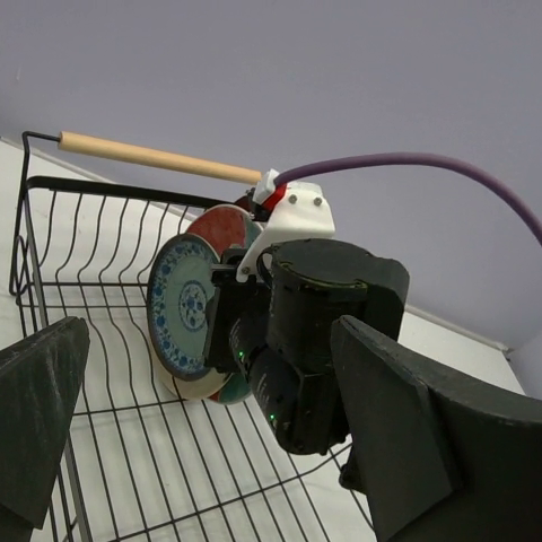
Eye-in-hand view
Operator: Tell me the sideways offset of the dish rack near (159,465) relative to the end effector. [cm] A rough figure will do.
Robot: left 6cm
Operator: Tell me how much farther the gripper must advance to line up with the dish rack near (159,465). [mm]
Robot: approx. 47mm
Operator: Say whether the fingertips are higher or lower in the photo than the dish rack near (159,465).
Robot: higher
